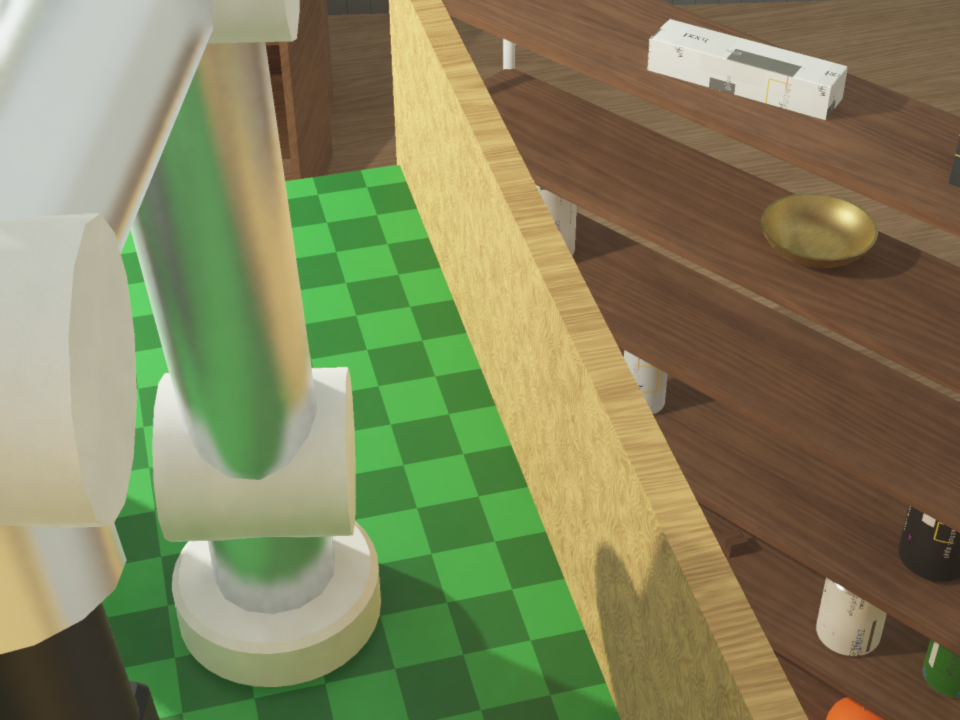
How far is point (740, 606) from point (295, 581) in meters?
0.258

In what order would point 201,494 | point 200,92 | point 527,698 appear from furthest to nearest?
point 527,698 → point 201,494 → point 200,92

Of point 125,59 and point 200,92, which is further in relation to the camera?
point 200,92

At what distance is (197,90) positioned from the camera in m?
0.531

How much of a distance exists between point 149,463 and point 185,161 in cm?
41.2

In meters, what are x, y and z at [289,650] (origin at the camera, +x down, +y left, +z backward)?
(0.148, 0.097, -0.785)

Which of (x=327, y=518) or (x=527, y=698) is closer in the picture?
(x=327, y=518)

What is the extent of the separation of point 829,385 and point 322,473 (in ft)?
3.395

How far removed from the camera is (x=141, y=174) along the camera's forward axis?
1.476ft

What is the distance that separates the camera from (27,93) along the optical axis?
1.394 ft

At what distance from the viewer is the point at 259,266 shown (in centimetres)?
61.6

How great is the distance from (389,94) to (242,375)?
2482 mm

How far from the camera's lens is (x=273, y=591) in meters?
0.788

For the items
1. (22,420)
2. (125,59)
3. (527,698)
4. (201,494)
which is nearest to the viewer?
(22,420)

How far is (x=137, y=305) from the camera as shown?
1.052m

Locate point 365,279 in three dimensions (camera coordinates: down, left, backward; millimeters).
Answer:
(-56, 80, -1072)

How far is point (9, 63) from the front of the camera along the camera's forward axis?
0.431 metres

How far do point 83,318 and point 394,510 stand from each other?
0.525 meters

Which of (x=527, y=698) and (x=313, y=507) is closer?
(x=313, y=507)

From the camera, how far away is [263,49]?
1.806ft

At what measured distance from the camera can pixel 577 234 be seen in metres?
1.874

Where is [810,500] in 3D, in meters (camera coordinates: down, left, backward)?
(0.160, -0.376, -1.754)

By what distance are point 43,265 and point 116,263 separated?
0.169 ft
